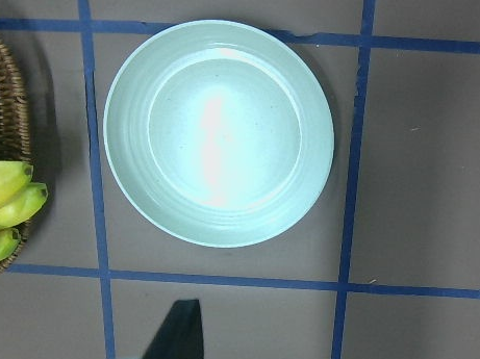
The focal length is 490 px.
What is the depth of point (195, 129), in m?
0.428
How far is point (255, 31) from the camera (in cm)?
38.4
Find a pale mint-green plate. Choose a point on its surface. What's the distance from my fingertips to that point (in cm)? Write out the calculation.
Where the fingertips would meet: pixel (347, 308), depth ≈ 15.9 cm
Pale mint-green plate: pixel (219, 131), depth ≈ 42.9 cm
Forward = object depth - fingertip depth = 42.9 - 15.9 = 27.0 cm
Right of the fingertips ≈ -9.3 cm
Down from the fingertips ≈ -9.0 cm
Straight-line distance = √(forward² + right² + down²) = √(27.0² + (-9.3)² + (-9.0)²) = 29.9 cm
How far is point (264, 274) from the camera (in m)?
0.481
